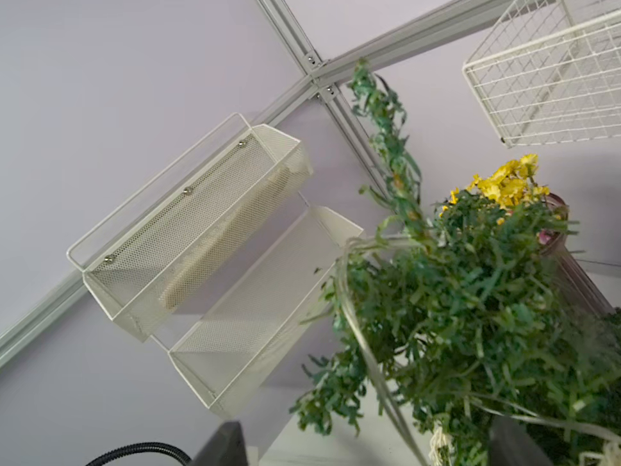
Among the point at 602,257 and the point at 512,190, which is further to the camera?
the point at 602,257

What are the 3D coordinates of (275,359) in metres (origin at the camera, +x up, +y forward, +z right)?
(-0.172, 0.663, -0.046)

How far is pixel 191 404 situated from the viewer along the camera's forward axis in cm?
74.7

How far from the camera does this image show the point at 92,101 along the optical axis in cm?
65.3

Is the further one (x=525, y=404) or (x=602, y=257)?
(x=602, y=257)

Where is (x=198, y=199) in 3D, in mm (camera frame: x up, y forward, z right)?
(52, 705, -171)

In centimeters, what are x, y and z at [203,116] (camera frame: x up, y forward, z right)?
(18.0, 71.9, -16.9)

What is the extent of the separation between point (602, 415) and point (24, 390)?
0.71 meters

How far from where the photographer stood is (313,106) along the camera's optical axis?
2.625 feet

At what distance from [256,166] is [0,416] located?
18.22 inches

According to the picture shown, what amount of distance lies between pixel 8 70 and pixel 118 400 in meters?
0.46

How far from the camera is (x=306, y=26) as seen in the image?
0.73 m

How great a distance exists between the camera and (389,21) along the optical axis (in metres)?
0.58

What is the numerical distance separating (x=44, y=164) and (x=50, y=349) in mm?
238

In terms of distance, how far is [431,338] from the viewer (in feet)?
0.47

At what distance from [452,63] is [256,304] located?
0.47 m

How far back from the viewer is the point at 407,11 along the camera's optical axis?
0.54 m

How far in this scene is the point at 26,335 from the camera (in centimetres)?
63.3

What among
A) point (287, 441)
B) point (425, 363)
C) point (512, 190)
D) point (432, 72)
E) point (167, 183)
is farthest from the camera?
point (287, 441)

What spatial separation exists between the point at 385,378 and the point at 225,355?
1.975ft

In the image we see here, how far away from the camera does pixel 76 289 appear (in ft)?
2.15

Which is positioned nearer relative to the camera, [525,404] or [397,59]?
[525,404]

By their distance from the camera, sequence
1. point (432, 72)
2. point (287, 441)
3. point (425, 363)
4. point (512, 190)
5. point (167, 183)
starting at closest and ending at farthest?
point (425, 363), point (512, 190), point (432, 72), point (167, 183), point (287, 441)
